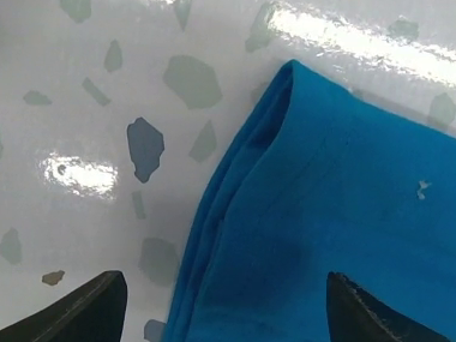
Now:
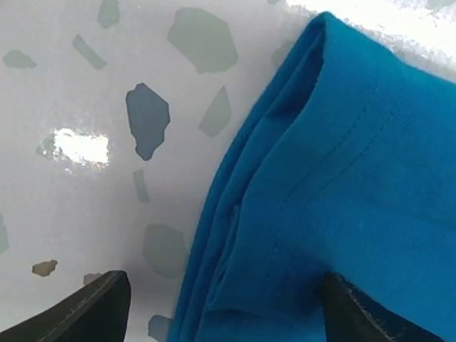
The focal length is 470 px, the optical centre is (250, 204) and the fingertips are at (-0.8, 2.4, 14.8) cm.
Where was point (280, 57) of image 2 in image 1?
[257, 95]
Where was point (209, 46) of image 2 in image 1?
[197, 86]
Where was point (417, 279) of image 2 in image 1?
[379, 284]
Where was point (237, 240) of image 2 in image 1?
[221, 251]
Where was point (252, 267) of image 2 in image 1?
[235, 274]
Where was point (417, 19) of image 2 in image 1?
[371, 64]
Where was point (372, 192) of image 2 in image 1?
[335, 209]
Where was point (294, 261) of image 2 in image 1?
[271, 268]
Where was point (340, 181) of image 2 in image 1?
[309, 199]
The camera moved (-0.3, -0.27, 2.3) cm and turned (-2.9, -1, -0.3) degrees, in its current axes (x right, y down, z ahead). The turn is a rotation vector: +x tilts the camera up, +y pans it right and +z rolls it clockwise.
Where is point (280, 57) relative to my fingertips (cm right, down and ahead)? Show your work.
Match in image 1: (257, 95)
Lens distortion: small
Without the rotation = (257, 95) rotated by (2.9, 1, 0.3) degrees = (266, 70)
Disparity in x = 266 - 280 = -14 px
Pixels from centre = 266 - 250 = 16 px
Depth = (focal length * move right - pixels from centre * move ahead) / disparity = (470 * (-0.3) - 16 * 2.3) / (-14) = (-141 - 36.8) / (-14) = -177.8 / (-14) = 12.7 cm
Right of the camera = (x - centre x) * depth / focal length = (280 - 250) * 12.7 / 470 = 0.8 cm
Down from the camera = (y - centre y) * depth / focal length = (57 - 204) * 12.7 / 470 = -4.0 cm
Offset = (right, down, depth) - fingertips = (0.8, -4.0, 12.7) - (-0.8, 2.4, 14.8) = (1.6, -6.4, -2.1) cm
Between the fingers? no
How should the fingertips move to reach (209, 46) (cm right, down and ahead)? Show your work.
Match in image 1: (197, 86)
Lens distortion: small, but the shift is too small to rely on once the turn is undone
Estimated depth ≈ 12.9 cm
Right of the camera = (x - centre x) * depth / focal length = (209 - 250) * 12.9 / 470 = -1.1 cm
Down from the camera = (y - centre y) * depth / focal length = (46 - 204) * 12.9 / 470 = -4.3 cm
Offset = (right, down, depth) - fingertips = (-1.1, -4.3, 12.9) - (-0.8, 2.4, 14.8) = (-0.3, -6.7, -1.9) cm
Between the fingers? no
